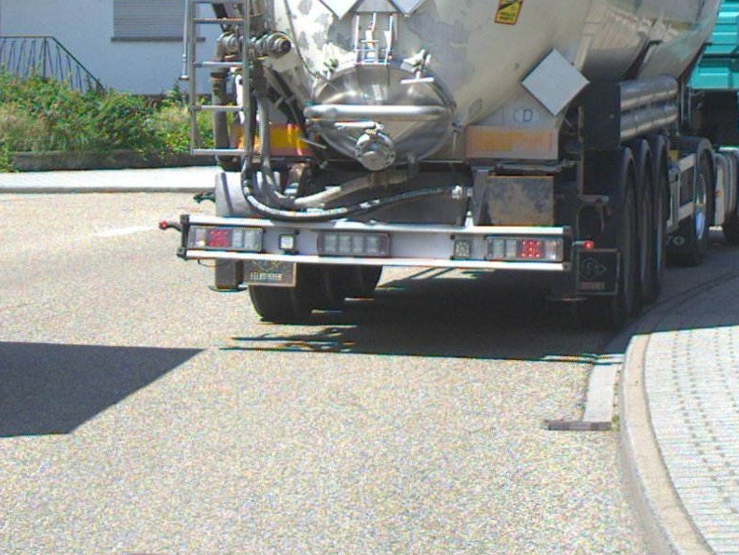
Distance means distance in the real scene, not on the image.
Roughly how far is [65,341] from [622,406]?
420 centimetres

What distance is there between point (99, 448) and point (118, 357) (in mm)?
4534

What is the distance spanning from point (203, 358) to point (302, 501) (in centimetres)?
637

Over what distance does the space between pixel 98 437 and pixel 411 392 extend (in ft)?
9.65

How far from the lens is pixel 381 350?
1958 cm

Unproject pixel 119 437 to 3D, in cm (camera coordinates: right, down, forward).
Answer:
(-113, 72, 1441)

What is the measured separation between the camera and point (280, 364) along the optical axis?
1848 cm

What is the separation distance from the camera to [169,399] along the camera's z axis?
16226mm

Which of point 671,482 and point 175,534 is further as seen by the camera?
point 671,482

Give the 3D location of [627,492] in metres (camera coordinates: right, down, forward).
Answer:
(1.03, 0.85, 12.89)

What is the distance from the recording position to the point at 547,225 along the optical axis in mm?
18515

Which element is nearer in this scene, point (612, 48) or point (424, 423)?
point (424, 423)

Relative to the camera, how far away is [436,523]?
11830 millimetres

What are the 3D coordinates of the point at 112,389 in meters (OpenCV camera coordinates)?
(-1.35, 0.58, 16.72)

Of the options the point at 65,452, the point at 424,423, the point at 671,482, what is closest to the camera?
the point at 671,482

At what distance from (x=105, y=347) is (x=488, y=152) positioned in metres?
2.58

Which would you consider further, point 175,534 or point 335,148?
point 335,148

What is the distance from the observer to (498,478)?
13197mm

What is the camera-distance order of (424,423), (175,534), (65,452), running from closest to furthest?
(175,534)
(65,452)
(424,423)

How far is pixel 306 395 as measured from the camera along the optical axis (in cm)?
1661

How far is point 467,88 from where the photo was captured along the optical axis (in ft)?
61.1

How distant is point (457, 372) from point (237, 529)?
22.2ft

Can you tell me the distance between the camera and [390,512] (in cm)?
1205
